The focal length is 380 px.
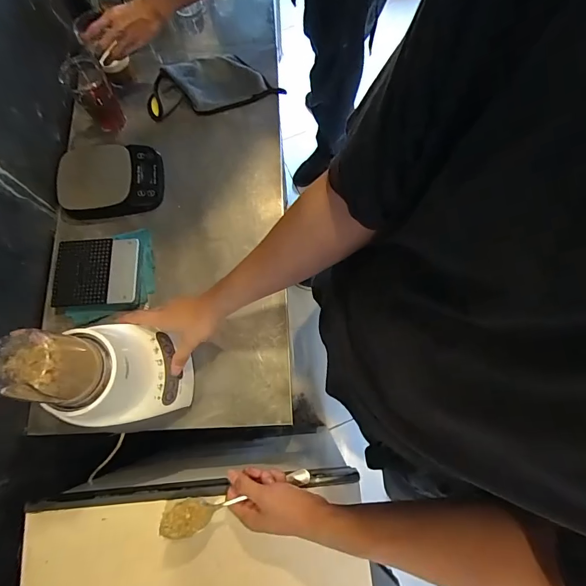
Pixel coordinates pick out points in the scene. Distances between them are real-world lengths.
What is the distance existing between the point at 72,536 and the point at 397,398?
52.9 cm

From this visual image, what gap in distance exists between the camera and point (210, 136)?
81.9 centimetres

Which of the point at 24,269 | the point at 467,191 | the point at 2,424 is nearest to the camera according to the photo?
the point at 467,191

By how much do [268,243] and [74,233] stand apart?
1.640ft

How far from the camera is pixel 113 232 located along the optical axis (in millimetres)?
760

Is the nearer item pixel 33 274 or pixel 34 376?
pixel 34 376

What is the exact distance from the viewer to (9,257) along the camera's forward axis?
63.2cm

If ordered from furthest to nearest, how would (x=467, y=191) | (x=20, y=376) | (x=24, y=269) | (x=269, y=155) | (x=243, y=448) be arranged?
1. (x=243, y=448)
2. (x=269, y=155)
3. (x=24, y=269)
4. (x=20, y=376)
5. (x=467, y=191)

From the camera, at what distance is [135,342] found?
1.860 feet

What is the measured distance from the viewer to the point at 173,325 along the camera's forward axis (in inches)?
22.31

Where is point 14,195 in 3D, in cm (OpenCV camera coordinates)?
(-48.2, -16.9, 65.6)

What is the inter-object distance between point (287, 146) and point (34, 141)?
1.068 metres

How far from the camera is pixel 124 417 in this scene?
53.4cm

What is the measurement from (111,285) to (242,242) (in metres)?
0.256

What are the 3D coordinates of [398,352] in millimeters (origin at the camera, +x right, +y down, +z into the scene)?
(91, 51, 327)

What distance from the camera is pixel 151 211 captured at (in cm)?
77.0

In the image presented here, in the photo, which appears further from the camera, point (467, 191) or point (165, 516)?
point (165, 516)

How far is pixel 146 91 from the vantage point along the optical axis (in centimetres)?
85.5

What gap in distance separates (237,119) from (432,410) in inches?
29.00

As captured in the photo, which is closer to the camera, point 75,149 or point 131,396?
point 131,396

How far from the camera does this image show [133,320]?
23.12 inches

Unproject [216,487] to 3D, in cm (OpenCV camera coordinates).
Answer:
(-11.3, 28.5, 55.6)

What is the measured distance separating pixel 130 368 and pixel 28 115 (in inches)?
20.78
